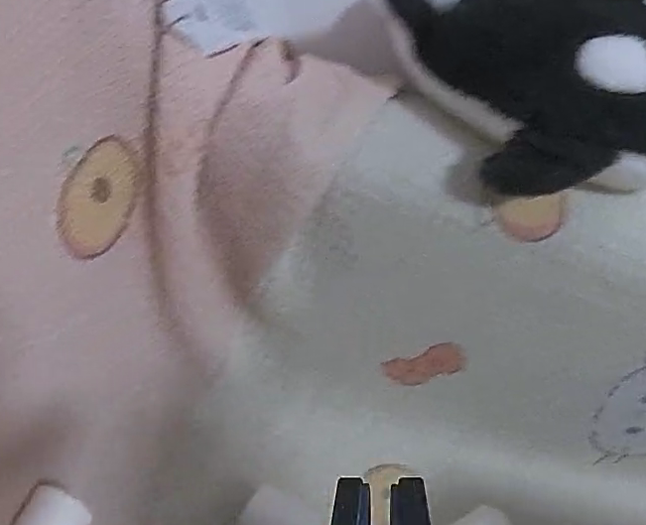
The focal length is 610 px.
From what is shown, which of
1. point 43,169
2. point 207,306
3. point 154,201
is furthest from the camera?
point 207,306

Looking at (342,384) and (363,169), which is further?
(342,384)

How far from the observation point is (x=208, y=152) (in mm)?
349

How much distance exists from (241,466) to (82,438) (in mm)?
125

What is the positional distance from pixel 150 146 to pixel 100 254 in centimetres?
7.4

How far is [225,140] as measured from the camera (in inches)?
13.59

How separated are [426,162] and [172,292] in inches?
7.10

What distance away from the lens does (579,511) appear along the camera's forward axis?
44.3 centimetres

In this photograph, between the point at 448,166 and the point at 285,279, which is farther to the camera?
the point at 285,279

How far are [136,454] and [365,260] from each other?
204mm

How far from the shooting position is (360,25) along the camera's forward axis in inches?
16.24

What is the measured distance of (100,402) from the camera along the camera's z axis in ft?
1.22

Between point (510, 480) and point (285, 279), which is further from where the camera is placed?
point (510, 480)

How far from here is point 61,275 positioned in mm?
340

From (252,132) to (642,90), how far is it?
0.22 m

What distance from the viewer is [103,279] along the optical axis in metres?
0.37

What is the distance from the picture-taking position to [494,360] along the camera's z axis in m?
0.41

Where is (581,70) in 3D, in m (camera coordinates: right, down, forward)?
(0.137, -0.108, 0.299)

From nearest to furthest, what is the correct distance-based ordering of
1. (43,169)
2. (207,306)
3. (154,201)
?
1. (43,169)
2. (154,201)
3. (207,306)

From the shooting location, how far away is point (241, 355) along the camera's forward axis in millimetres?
443

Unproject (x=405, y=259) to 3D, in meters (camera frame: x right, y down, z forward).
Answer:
(0.050, -0.002, 0.372)

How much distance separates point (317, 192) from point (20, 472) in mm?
238

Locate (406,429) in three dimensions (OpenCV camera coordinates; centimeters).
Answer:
(6.5, 13.1, 46.4)
